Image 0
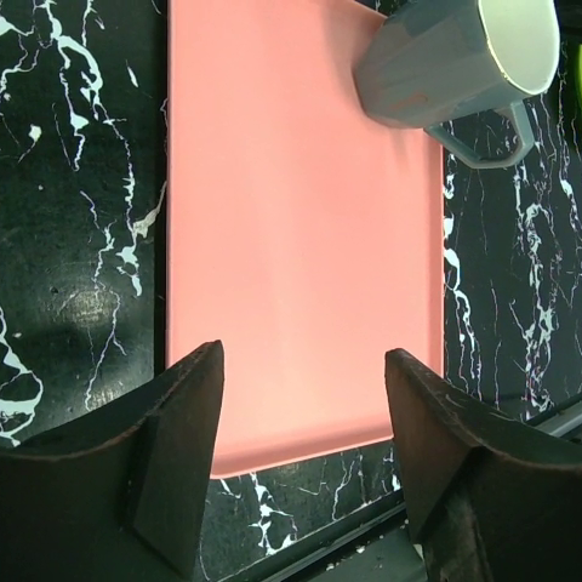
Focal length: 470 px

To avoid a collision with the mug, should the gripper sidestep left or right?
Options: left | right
left
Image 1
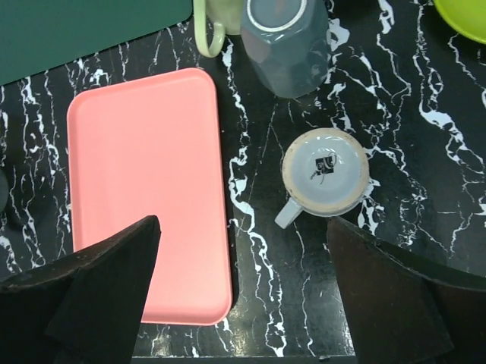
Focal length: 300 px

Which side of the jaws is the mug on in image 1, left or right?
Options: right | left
right
